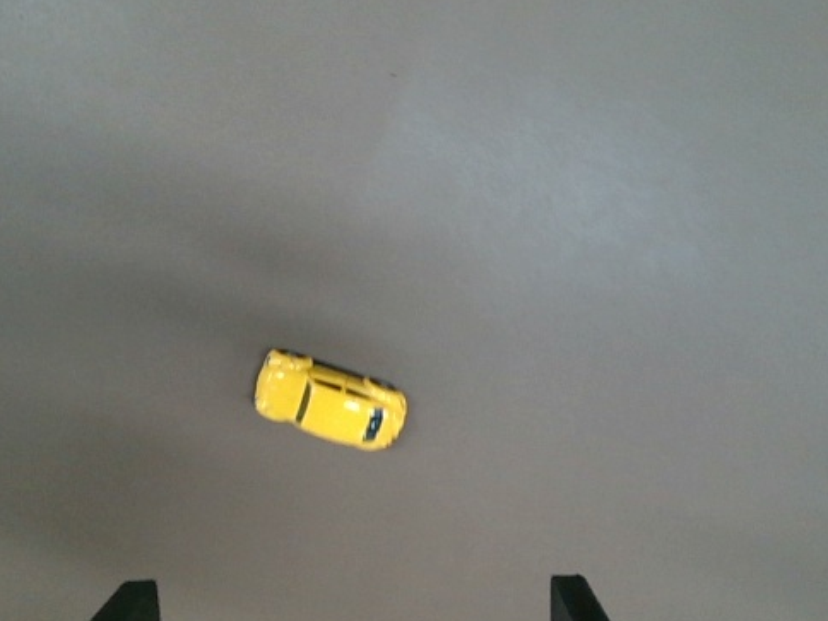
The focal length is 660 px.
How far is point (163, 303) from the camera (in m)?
0.467
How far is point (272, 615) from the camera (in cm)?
51.7
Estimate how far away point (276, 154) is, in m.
0.440
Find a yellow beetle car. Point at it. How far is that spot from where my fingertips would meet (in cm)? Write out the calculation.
Where the fingertips would meet: pixel (357, 585), depth ≈ 16.4 cm
Yellow beetle car: pixel (341, 406), depth ≈ 44.3 cm
Ahead = object depth − fingertip depth = 44.3 − 16.4 = 27.9 cm
Right of the fingertips ≈ -2.9 cm
Down from the fingertips ≈ -1.9 cm
Straight-line distance = √(ahead² + right² + down²) = √(27.9² + (-2.9)² + (-1.9)²) = 28.1 cm
